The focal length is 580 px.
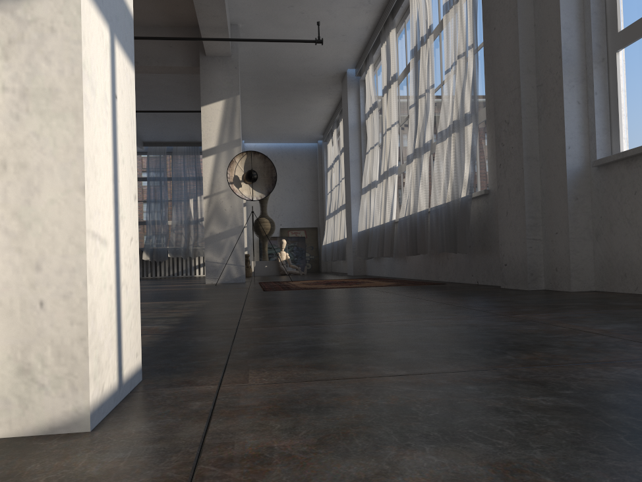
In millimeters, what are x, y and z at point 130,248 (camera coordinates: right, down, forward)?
(-389, 15, 1213)

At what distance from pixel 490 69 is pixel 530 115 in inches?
41.0

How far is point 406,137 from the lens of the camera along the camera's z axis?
8.43 metres

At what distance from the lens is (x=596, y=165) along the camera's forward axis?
12.3 feet

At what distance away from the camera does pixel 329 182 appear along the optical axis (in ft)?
53.2

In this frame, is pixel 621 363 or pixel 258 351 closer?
pixel 621 363

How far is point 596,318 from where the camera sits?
218 centimetres

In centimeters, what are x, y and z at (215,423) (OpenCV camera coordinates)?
(-16, 28, 90)

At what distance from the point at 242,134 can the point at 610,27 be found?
44.6 ft

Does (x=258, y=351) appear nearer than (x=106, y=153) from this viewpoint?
No

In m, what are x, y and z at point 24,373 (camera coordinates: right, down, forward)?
(-0.44, 0.20, 0.88)

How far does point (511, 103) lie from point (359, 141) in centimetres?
704

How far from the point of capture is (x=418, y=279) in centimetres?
756

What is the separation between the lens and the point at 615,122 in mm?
3782

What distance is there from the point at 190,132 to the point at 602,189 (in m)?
13.9

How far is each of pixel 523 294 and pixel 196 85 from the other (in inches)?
387

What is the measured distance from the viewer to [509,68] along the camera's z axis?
4.44m

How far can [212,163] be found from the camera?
8969mm

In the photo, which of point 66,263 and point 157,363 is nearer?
point 66,263

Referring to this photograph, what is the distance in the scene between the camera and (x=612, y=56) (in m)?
3.80

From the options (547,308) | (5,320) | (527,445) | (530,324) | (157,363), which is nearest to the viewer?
(527,445)

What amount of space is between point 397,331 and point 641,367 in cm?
90

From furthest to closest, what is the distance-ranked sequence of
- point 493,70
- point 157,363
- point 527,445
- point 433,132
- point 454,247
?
point 433,132 → point 454,247 → point 493,70 → point 157,363 → point 527,445
